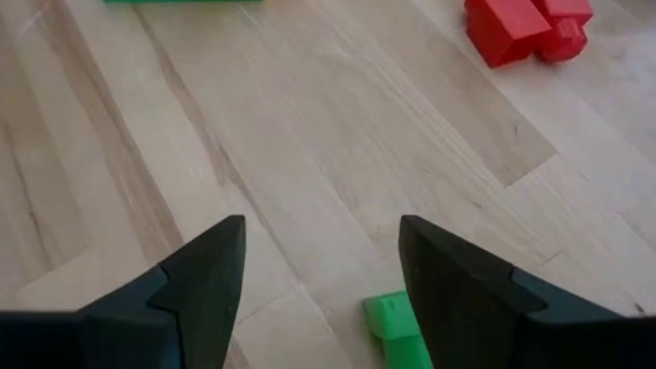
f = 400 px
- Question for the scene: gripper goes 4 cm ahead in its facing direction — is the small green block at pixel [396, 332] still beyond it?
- yes
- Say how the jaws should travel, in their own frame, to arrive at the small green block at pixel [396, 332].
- right 42 mm, down 86 mm, forward 52 mm
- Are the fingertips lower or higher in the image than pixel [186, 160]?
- lower
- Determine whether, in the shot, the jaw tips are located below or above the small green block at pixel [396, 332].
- above
